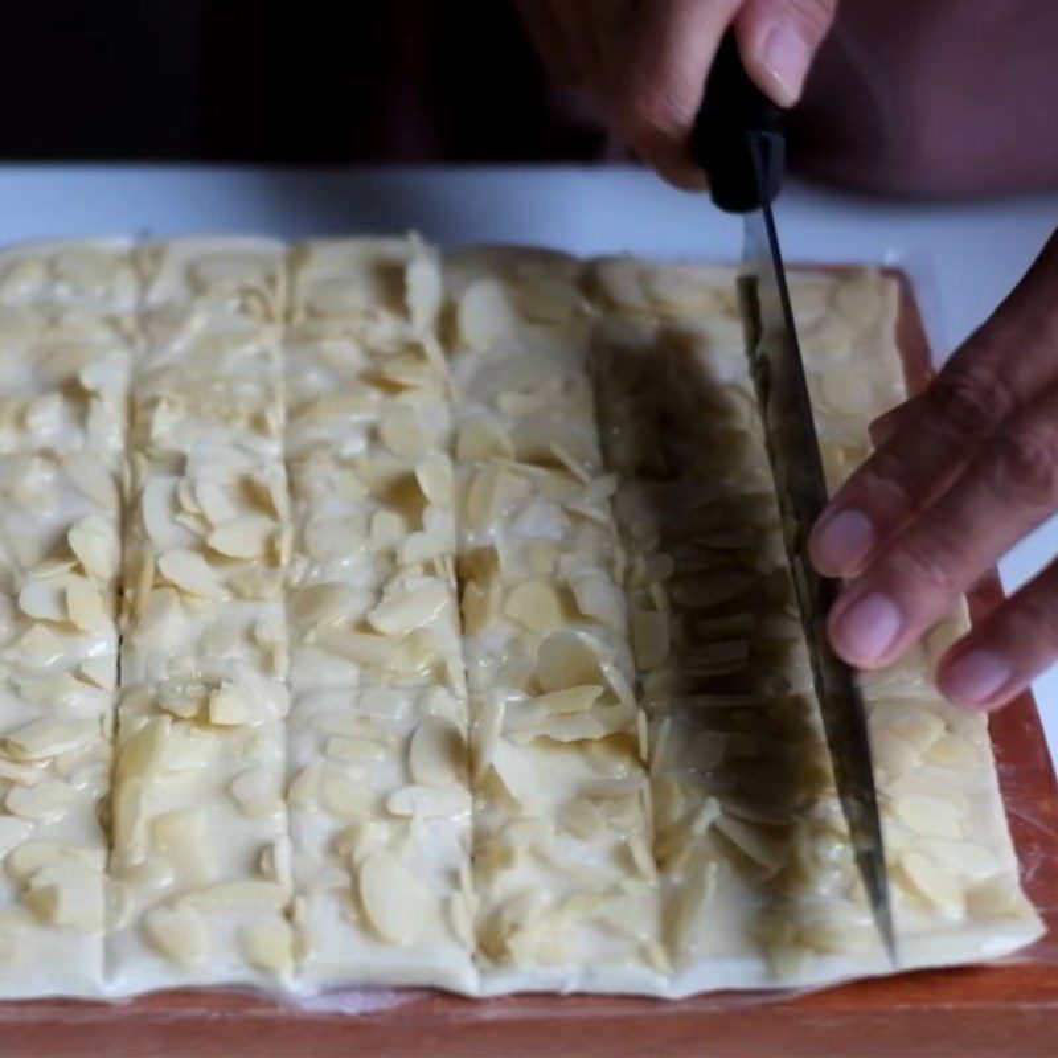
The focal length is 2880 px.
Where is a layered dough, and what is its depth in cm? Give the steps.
Position in the image: (377, 626)
Edges: (361, 240), (388, 980)
Apparent size = sqrt((388 - 361)**2 + (980 - 240)**2) = 740 px
True size ~ 17.7 cm
Distance from the camera = focal length * true size / apparent size = 2880 * 17.7 / 740 = 68.9 cm
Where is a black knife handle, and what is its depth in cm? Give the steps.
Position in the image: (734, 134)
Edges: (728, 31), (745, 212)
Apparent size = sqrt((745 - 728)**2 + (212 - 31)**2) = 182 px
True size ~ 4.6 cm
Distance from the camera = focal length * true size / apparent size = 2880 * 4.6 / 182 = 72.8 cm
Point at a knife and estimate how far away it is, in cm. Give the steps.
Position in the image: (791, 429)
Edges: (725, 39), (890, 958)
Apparent size = sqrt((890 - 725)**2 + (958 - 39)**2) = 934 px
True size ~ 23.0 cm
Distance from the camera = focal length * true size / apparent size = 2880 * 23.0 / 934 = 70.9 cm
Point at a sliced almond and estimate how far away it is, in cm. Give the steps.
Position in the image: (393, 898)
Edges: (372, 853), (413, 940)
Apparent size = sqrt((413 - 372)**2 + (940 - 853)**2) = 96 px
True size ~ 2.1 cm
Distance from the camera = focal length * true size / apparent size = 2880 * 2.1 / 96 = 63.0 cm
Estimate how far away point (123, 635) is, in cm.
68.5
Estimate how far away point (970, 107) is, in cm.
83.0
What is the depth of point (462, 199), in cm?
84.1
